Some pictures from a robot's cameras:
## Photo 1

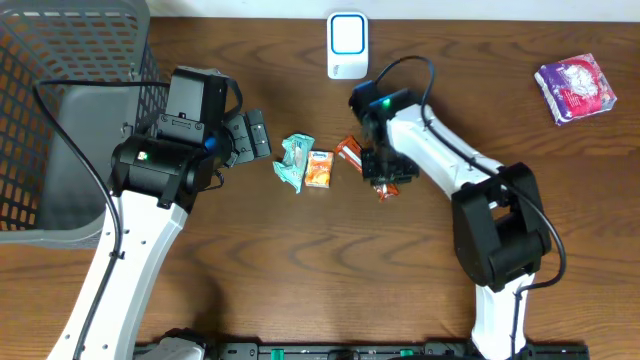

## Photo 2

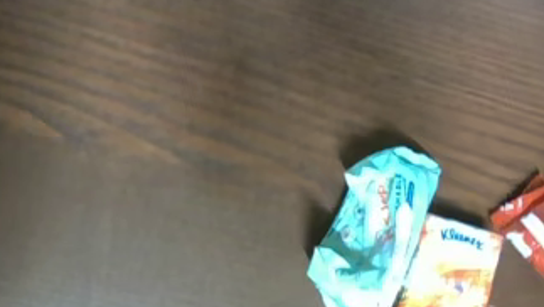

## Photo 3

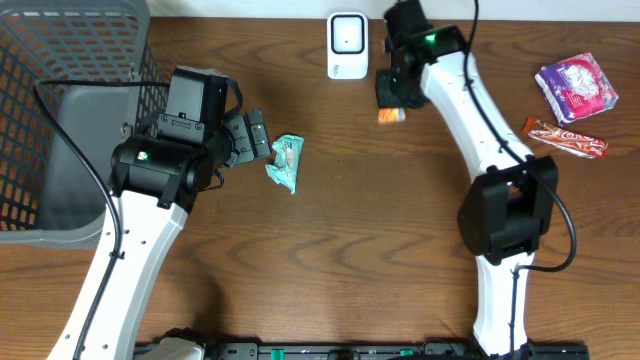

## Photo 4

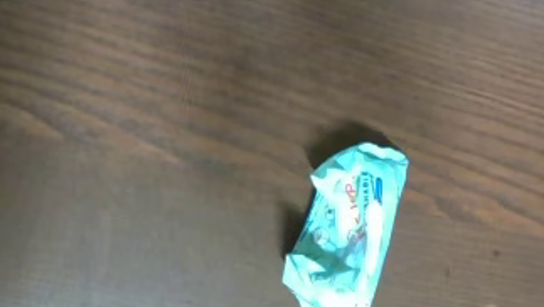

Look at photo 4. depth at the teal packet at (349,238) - 32 cm.
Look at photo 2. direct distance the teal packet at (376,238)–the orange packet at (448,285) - 5 cm.
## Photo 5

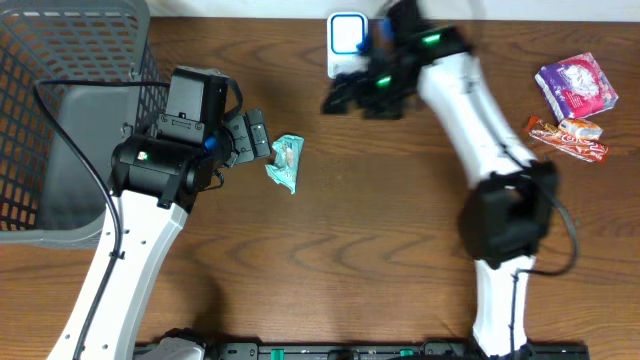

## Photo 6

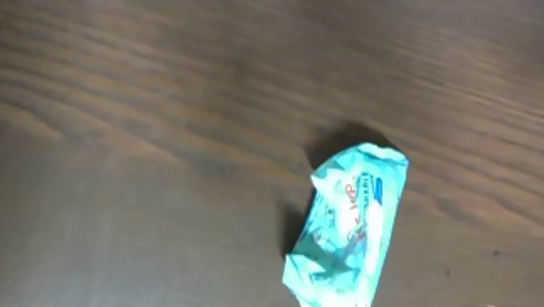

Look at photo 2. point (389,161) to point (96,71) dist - 19 cm.
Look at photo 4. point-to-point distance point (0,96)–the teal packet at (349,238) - 23 cm.
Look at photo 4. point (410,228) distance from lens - 36 cm.
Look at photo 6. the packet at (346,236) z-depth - 32 cm.
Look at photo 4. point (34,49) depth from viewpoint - 35 cm.
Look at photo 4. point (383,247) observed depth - 32 cm.
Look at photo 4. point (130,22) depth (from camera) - 36 cm.
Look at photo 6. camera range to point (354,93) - 37 cm.
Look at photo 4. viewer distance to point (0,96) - 34 cm.
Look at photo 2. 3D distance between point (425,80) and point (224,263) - 18 cm.
